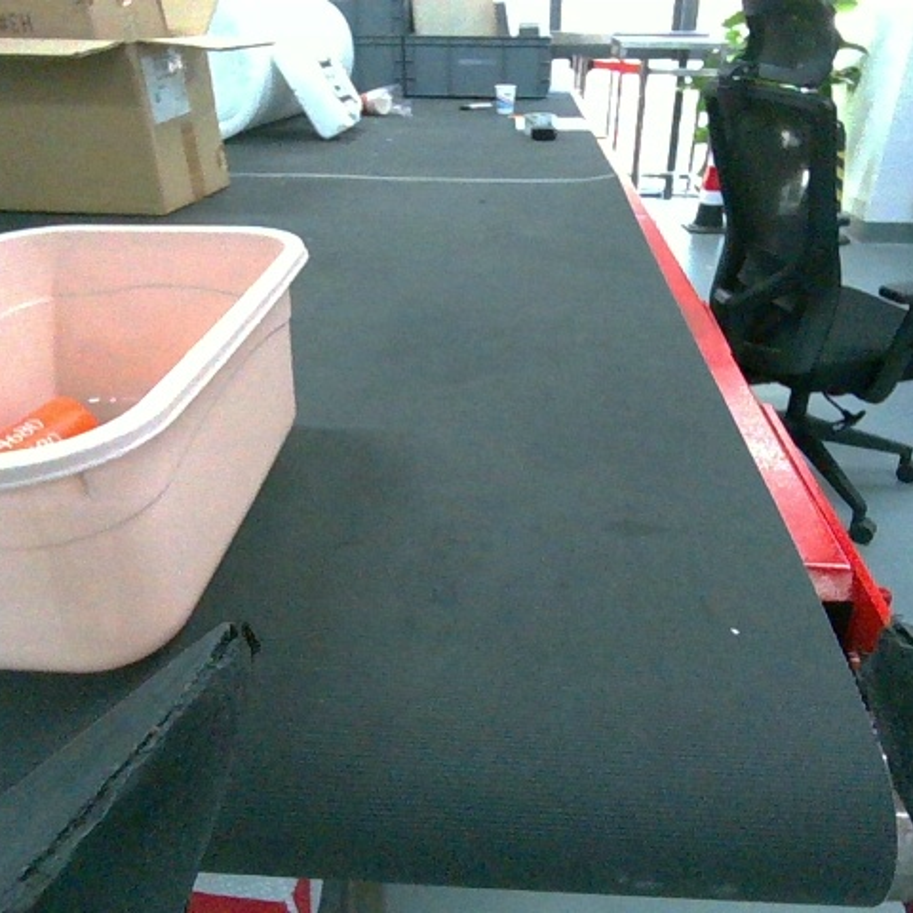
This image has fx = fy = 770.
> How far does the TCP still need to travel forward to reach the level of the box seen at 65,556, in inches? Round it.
About 7 inches.
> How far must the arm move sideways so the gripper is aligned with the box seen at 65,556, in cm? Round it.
That's 19 centimetres left.
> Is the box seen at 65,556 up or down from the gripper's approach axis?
Move the gripper down.
